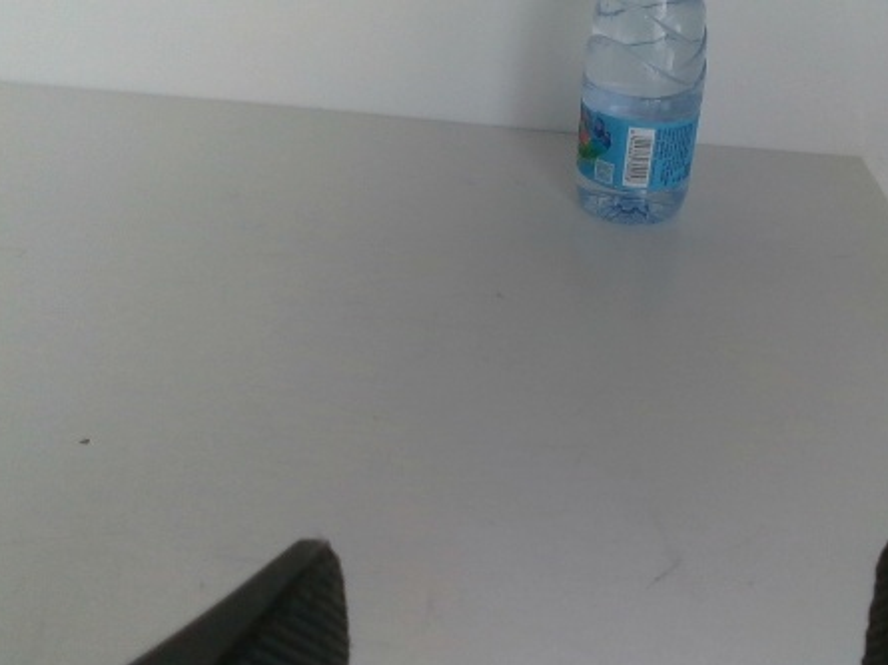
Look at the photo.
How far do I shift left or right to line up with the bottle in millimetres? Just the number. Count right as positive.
32
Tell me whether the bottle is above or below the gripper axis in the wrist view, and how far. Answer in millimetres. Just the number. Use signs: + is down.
-23
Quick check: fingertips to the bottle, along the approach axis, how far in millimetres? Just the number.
393
